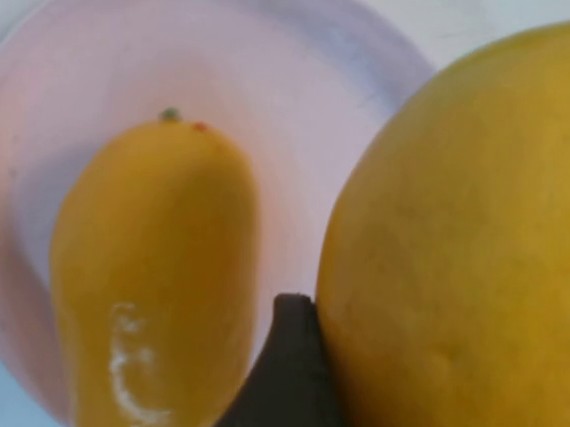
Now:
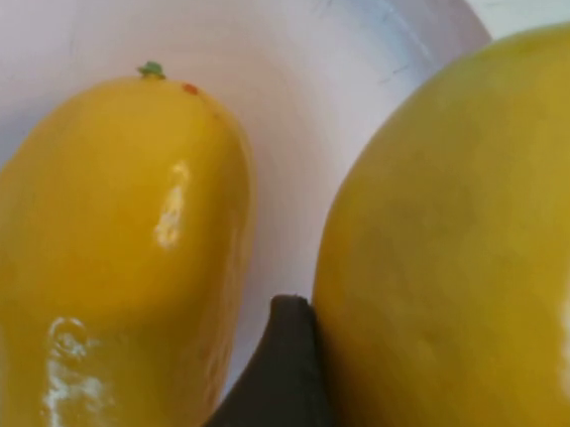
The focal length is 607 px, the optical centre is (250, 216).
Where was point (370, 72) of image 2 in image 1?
[348, 100]
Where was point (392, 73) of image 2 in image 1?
[367, 99]
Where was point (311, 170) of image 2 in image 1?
[306, 182]
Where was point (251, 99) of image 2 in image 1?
[254, 128]
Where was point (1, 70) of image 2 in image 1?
[59, 120]
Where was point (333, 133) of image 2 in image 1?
[322, 151]
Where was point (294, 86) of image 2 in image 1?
[287, 115]
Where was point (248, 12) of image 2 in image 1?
[246, 60]
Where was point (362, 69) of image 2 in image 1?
[341, 98]
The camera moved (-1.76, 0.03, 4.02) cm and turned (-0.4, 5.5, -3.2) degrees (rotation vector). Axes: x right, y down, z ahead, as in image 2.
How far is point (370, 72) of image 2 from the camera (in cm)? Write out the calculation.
Same point in image 1: (348, 100)
Lens distortion: small
With the camera's turn undone = (348, 100) rotated by (0.4, -5.5, 3.2) degrees = (295, 101)
Disparity in x = 295 - 370 = -75 px
Pixels from centre = 295 - 250 = 45 px
Depth = (focal length × move right - pixels from centre × move ahead) / disparity = (607 × (-1.76) - 45 × 4.02) / (-75) = (-1068.32 - 180.9) / (-75) = -1249.22 / (-75) = 16.7 cm
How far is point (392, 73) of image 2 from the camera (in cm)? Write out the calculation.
Same point in image 1: (367, 99)
Lens distortion: small
With the camera's turn undone = (367, 99) rotated by (0.4, -5.5, 3.2) degrees = (314, 101)
Disparity in x = 314 - 392 = -78 px
Pixels from centre = 314 - 250 = 64 px
Depth = (focal length × move right - pixels from centre × move ahead) / disparity = (607 × (-1.76) - 64 × 4.02) / (-78) = (-1068.32 - 257.28) / (-78) = -1325.6 / (-78) = 17.0 cm
